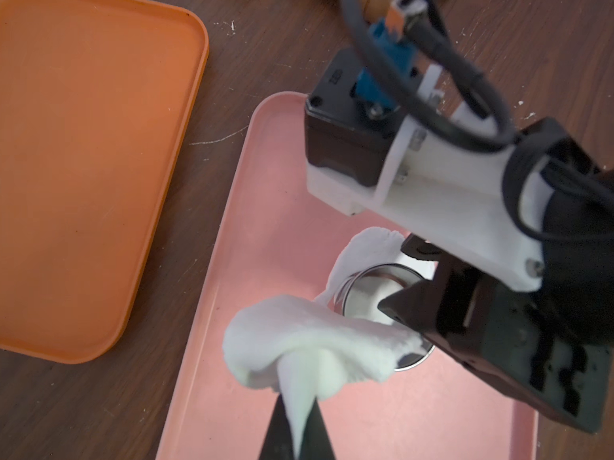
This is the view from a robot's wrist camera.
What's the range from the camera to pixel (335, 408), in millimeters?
Somewhere near 206 millimeters.
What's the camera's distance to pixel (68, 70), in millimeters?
Maybe 241 millimeters.
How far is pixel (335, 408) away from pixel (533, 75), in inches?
About 14.1 inches, straight-line.
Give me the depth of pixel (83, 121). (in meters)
I'd estimate 0.233 meters.
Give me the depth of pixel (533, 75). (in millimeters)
The depth is 287 millimeters.
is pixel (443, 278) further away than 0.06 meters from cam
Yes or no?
Yes
